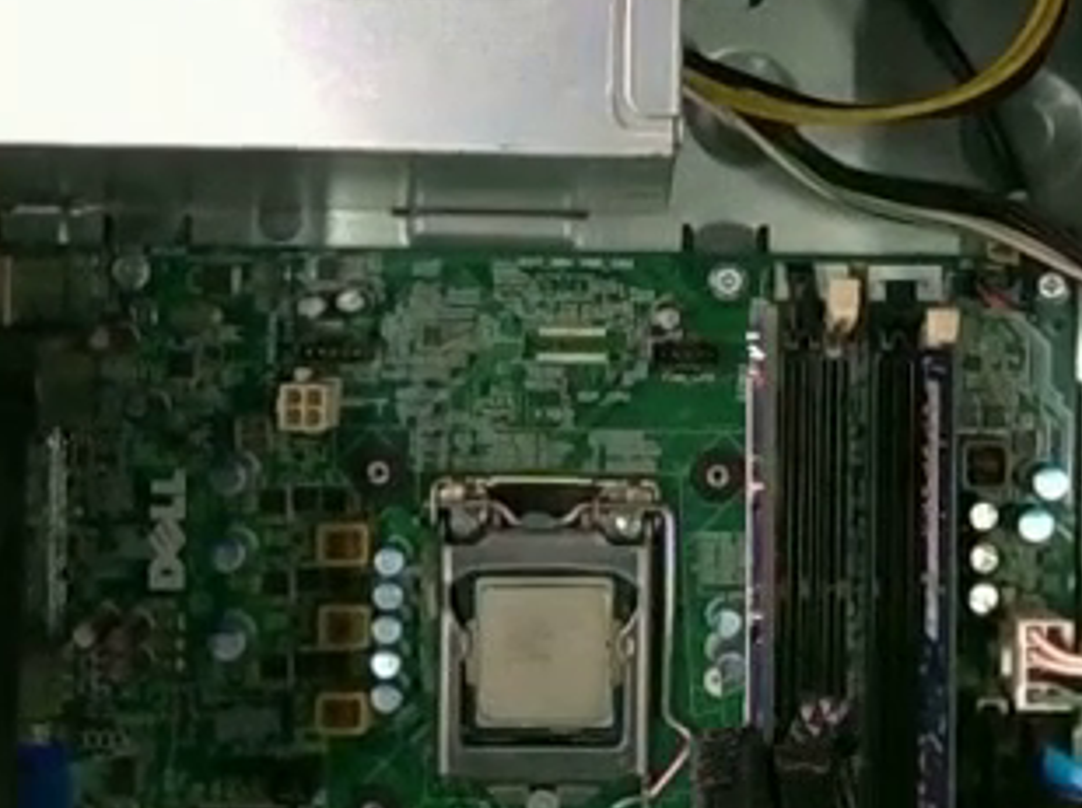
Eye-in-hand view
### Measure the CPU socket for me, longest side. Use cm.
6.5 cm

### What's the CPU socket's width? Use cm.
4.6 cm

